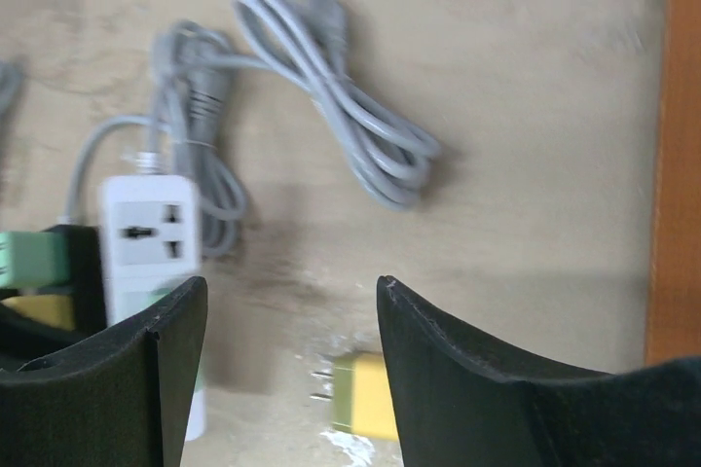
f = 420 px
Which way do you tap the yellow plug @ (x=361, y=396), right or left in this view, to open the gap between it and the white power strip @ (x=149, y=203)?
Right
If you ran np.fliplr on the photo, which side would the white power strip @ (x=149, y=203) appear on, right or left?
Right
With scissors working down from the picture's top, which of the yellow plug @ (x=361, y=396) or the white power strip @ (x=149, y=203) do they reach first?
The white power strip
